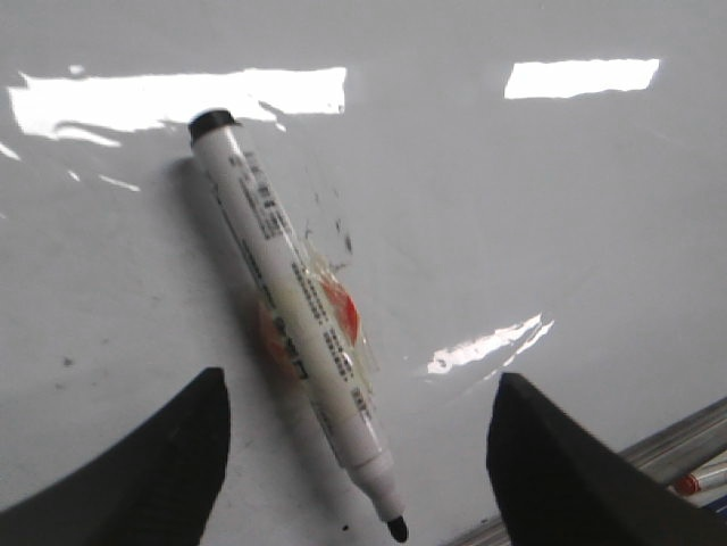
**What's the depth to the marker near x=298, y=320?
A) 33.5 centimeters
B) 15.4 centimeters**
B

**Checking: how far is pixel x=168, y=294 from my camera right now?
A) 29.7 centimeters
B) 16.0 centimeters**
B

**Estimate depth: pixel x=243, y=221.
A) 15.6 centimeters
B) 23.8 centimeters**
A

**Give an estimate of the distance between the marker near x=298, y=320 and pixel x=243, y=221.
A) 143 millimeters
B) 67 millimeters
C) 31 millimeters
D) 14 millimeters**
C

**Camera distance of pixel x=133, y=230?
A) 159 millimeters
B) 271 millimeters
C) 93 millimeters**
A

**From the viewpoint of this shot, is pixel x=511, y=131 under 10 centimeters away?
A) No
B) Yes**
A

